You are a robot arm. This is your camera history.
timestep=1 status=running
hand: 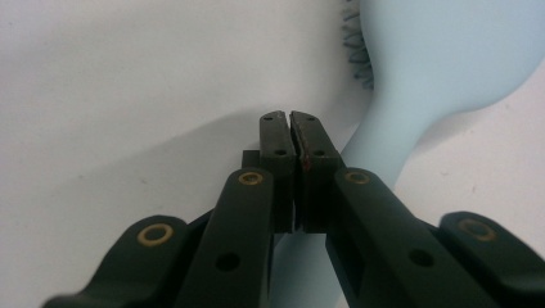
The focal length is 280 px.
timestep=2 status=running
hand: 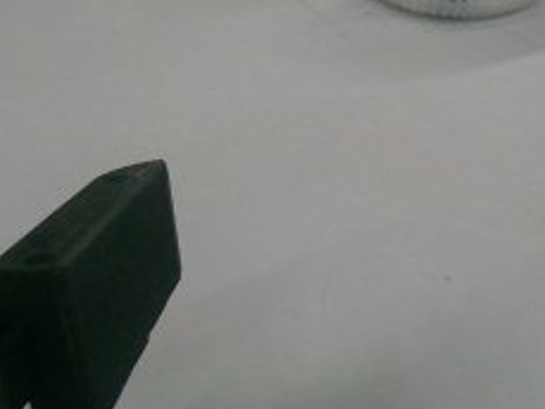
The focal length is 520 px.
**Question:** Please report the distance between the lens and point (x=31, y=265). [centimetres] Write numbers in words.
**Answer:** seven centimetres

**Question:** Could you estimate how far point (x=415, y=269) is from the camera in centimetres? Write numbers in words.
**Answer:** seventeen centimetres

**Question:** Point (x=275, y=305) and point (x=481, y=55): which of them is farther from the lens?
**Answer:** point (x=481, y=55)

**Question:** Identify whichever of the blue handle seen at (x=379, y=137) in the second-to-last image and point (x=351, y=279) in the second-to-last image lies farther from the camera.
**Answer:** the blue handle seen at (x=379, y=137) in the second-to-last image

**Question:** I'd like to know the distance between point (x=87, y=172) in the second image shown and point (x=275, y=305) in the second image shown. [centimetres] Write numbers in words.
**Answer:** ten centimetres

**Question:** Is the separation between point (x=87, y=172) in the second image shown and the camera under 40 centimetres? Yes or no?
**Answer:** yes

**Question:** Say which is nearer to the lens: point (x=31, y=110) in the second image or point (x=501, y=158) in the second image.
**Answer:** point (x=501, y=158) in the second image

